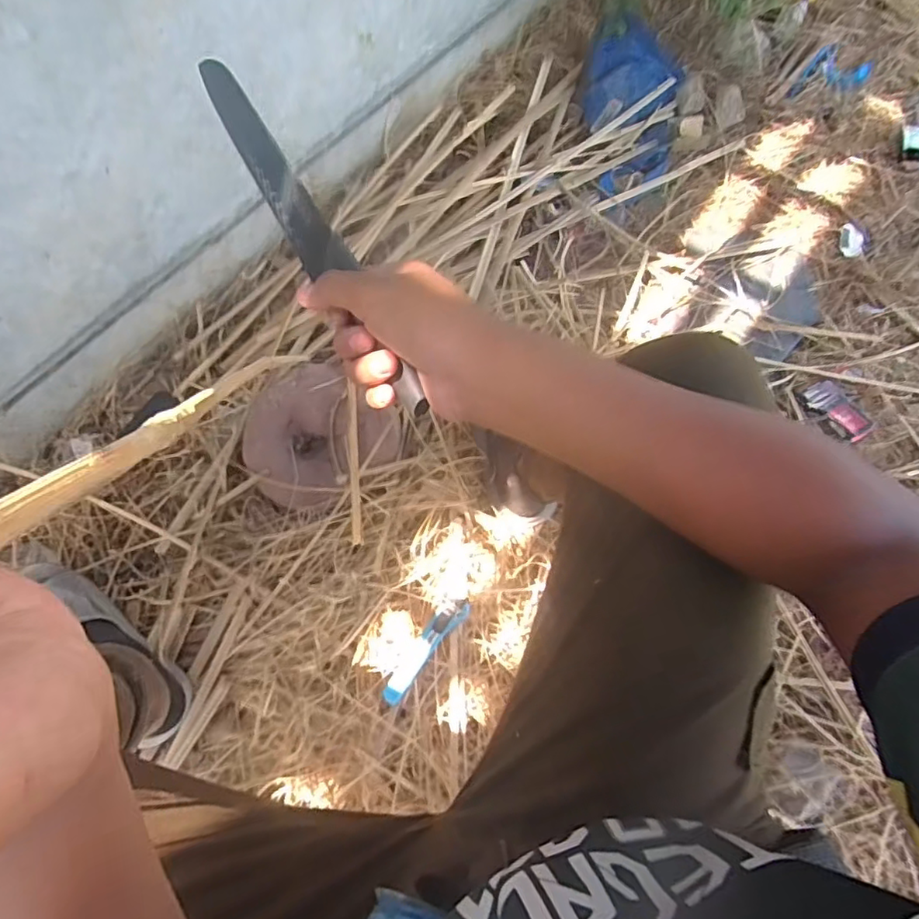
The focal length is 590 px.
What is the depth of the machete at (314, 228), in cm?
38.0
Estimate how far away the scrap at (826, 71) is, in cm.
118.2
